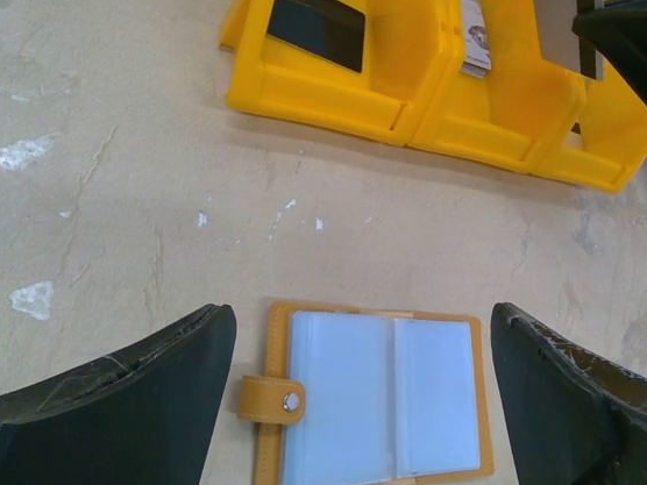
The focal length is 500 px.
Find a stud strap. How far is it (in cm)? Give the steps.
Location: (275, 399)
Edges: (239, 398), (305, 404)
Span in pixels = sqrt((305 - 239)^2 + (404 - 398)^2) = 66 px
Actual span: about 3.3 cm
Distance = focal length * actual span / span in pixels = 500 * 3.3 / 66 = 25.0 cm
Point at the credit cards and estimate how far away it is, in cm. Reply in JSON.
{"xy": [564, 12], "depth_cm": 31.5}
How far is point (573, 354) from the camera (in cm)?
10.1
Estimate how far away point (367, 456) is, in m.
0.279
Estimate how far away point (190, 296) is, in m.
0.259
